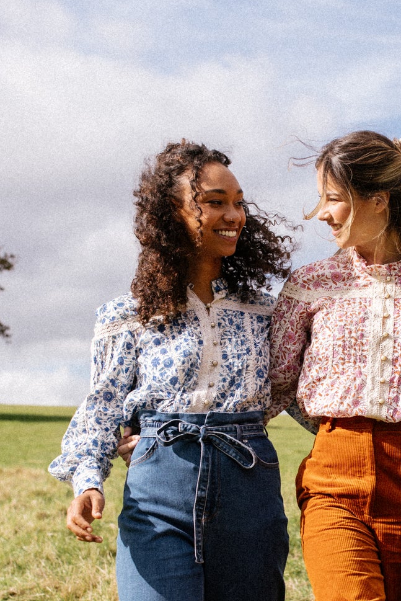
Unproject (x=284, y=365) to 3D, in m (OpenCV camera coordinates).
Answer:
(0.29, 0.23, 3.54)

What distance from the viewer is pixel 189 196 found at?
360cm

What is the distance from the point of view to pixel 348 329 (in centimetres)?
338

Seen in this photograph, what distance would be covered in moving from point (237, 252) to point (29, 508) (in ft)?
30.7

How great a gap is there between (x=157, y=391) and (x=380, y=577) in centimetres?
95

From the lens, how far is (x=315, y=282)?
3.56 metres

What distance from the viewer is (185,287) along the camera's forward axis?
11.6 ft

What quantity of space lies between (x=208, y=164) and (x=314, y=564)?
4.74 ft

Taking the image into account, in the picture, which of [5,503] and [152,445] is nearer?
[152,445]

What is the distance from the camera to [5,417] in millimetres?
49305

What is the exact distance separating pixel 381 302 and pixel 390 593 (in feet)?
3.20

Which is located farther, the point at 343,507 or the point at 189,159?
the point at 189,159

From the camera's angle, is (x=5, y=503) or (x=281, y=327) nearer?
(x=281, y=327)

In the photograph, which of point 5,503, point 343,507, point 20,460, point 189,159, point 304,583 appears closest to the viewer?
point 343,507

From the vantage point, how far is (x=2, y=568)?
8914 mm

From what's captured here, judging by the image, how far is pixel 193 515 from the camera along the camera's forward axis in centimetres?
314

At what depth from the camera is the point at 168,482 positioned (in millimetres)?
3188

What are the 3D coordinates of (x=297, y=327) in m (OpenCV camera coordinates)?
(0.34, 0.09, 3.55)

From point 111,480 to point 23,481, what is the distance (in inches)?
57.8

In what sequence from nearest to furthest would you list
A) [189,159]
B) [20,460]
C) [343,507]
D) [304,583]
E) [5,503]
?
[343,507] < [189,159] < [304,583] < [5,503] < [20,460]

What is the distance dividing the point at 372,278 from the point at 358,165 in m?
0.38

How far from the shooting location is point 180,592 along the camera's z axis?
10.1 ft

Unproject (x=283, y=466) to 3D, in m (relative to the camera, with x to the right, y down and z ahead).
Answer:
(1.60, 3.19, 19.32)
